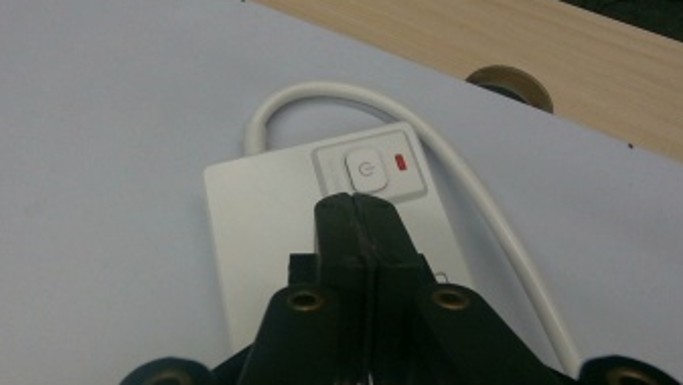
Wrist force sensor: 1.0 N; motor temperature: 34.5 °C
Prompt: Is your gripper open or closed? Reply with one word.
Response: Closed

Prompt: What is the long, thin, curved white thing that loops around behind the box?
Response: It is a white cable.

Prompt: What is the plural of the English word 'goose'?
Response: Geese

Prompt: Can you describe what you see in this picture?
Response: A black gripper is held over a white device with a power button, a small red indicator and a white cable, on a pale surface with a strip of light wood behind it.

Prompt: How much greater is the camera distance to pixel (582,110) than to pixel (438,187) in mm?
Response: 46 millimeters

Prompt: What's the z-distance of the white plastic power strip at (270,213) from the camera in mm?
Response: 157 millimeters

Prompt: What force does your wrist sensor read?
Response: The wrist sensor reads 1.0 N.

